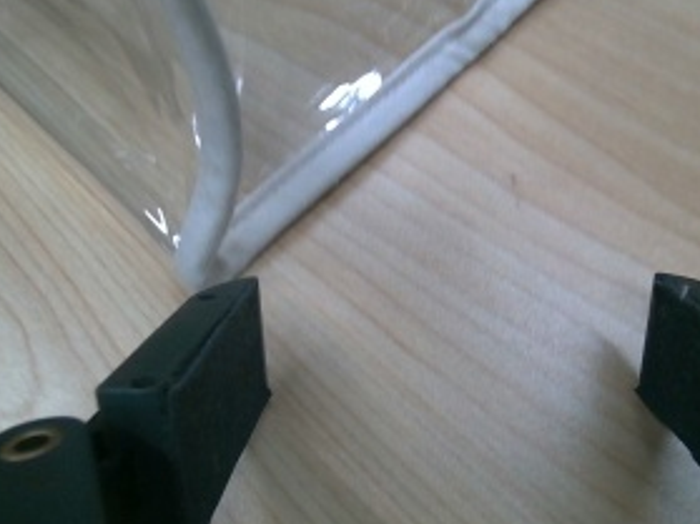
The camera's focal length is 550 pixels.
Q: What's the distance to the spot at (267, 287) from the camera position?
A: 13.0 centimetres
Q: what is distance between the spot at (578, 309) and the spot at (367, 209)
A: 5.5 centimetres
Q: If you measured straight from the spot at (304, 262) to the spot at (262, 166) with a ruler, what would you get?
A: 3.0 centimetres
